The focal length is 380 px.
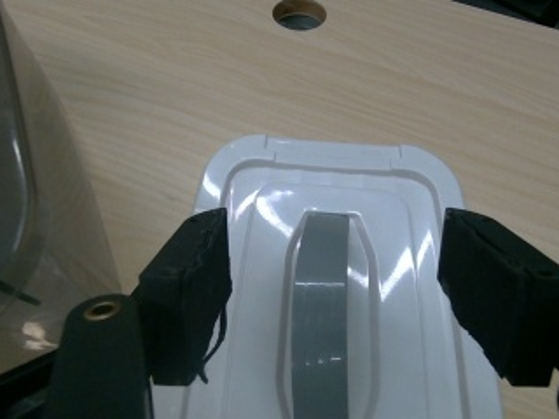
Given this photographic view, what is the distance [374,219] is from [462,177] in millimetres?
75

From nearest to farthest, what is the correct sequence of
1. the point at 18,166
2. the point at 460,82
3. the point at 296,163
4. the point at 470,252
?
the point at 470,252 → the point at 18,166 → the point at 296,163 → the point at 460,82

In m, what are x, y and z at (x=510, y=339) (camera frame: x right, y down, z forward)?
(0.044, 0.025, 0.070)

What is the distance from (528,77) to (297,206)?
9.27 inches

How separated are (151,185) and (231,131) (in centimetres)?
6.8

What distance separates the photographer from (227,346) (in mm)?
205

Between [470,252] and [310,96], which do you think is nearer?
[470,252]

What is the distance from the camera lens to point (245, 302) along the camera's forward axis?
21.7 cm

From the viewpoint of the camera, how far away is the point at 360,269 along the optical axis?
225mm

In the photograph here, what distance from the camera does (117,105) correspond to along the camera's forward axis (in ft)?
0.958

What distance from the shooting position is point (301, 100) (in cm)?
29.4

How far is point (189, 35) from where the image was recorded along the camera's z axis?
332mm

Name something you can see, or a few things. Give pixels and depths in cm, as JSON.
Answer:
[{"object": "white plastic lid", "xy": [334, 288], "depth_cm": 17.3}]

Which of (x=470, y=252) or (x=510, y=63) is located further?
(x=510, y=63)

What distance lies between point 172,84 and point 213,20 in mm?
86

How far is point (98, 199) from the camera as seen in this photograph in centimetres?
25.1

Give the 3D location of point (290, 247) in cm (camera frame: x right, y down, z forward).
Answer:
(0.7, 2.3, 23.1)

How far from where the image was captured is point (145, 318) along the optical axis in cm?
7.2
